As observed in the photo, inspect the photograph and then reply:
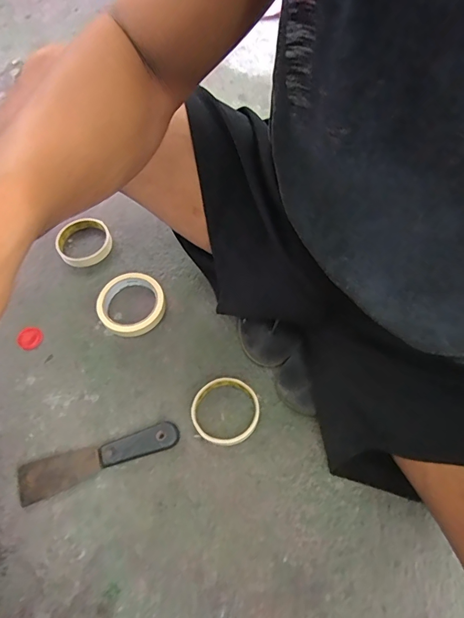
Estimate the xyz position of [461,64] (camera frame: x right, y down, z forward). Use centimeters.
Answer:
(11.4, -12.2, 20.6)

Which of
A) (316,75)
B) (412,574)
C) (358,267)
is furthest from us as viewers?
(412,574)

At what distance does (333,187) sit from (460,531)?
0.28 m

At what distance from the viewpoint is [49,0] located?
1044 mm

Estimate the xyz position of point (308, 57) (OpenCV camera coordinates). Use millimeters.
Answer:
(49, -162, 266)

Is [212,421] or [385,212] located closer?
[385,212]

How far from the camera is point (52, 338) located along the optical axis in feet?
1.94

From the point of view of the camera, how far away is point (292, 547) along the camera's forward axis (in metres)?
0.46

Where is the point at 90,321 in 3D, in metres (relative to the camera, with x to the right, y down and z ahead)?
(-0.209, 0.018, 0.609)

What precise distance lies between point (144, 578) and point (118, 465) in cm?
12.5

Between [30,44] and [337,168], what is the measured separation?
992mm

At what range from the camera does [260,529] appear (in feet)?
1.56

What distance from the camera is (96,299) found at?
0.62 meters

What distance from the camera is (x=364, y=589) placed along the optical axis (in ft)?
1.46

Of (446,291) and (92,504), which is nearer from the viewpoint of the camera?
(446,291)

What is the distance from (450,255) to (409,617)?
1.286 feet

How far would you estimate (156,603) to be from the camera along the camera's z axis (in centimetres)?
44.5

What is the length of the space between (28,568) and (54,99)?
0.48 metres

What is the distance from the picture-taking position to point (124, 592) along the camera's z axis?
1.479 feet

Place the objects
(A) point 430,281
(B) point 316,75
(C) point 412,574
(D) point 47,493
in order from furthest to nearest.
(D) point 47,493
(C) point 412,574
(A) point 430,281
(B) point 316,75

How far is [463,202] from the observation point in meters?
0.25

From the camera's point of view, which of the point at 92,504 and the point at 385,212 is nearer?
the point at 385,212

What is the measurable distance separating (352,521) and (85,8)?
1.26 metres
